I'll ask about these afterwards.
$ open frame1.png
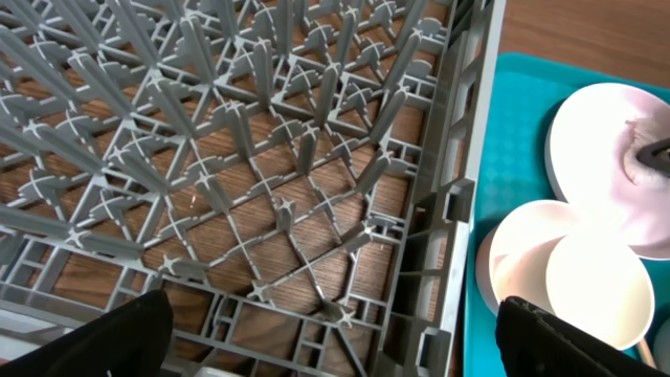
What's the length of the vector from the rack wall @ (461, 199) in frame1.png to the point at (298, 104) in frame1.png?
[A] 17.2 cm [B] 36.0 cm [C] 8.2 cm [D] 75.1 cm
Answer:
[A] 17.2 cm
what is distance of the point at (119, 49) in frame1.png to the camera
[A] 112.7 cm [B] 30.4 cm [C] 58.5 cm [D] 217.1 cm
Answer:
[B] 30.4 cm
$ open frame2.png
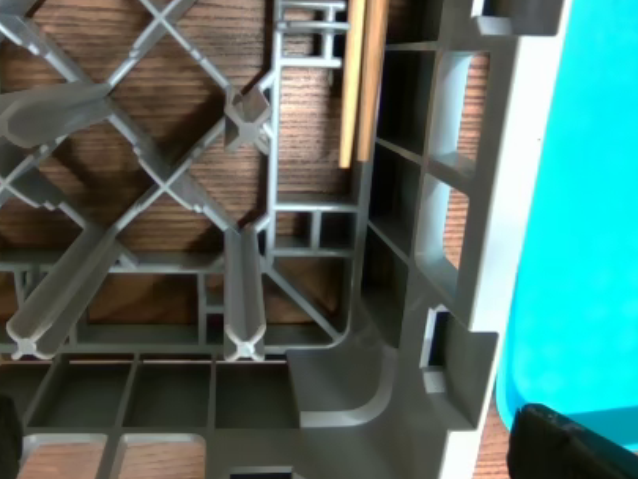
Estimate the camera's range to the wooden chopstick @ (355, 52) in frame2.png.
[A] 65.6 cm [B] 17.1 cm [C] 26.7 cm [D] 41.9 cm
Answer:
[B] 17.1 cm
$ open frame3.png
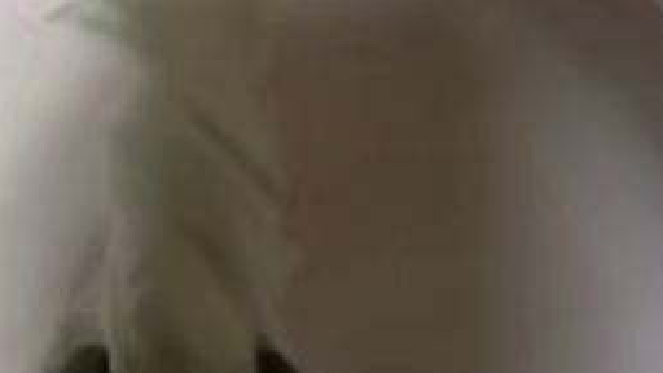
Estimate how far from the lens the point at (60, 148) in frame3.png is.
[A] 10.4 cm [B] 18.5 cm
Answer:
[A] 10.4 cm
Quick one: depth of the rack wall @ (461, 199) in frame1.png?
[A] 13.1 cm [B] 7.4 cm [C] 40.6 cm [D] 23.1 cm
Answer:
[D] 23.1 cm
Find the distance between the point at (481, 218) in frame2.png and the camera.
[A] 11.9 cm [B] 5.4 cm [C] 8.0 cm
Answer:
[A] 11.9 cm
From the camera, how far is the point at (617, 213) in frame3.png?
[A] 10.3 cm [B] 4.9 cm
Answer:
[A] 10.3 cm
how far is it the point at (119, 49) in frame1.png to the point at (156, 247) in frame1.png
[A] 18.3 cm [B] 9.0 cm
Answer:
[A] 18.3 cm
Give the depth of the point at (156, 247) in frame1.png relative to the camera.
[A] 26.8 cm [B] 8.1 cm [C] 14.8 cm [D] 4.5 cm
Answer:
[A] 26.8 cm
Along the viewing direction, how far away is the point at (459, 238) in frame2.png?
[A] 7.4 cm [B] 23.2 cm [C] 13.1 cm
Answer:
[B] 23.2 cm
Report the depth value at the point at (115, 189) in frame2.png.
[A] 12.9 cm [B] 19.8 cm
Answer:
[B] 19.8 cm
